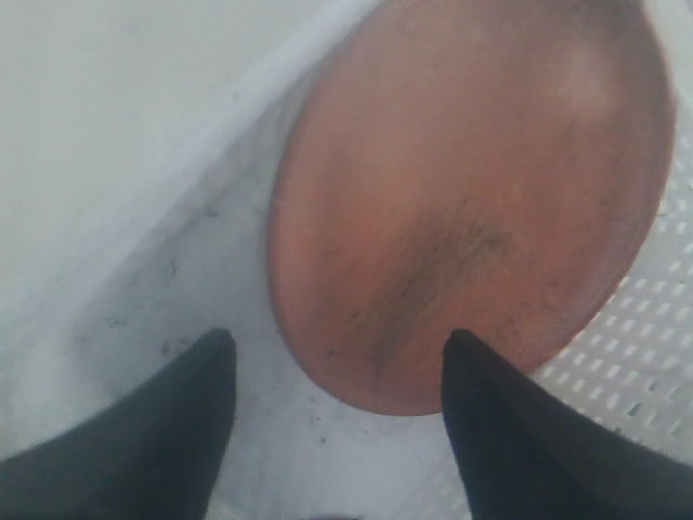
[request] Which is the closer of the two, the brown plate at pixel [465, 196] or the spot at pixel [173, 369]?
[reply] The spot at pixel [173, 369]
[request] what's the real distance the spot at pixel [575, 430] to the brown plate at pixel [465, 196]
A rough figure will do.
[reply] Approx. 10 centimetres
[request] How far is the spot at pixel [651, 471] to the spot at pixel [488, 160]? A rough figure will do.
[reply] Approx. 12 centimetres
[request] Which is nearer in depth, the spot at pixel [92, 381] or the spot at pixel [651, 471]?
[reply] The spot at pixel [651, 471]
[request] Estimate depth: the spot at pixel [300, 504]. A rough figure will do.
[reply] Approx. 19 centimetres
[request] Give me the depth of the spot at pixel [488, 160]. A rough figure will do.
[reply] Approx. 17 centimetres
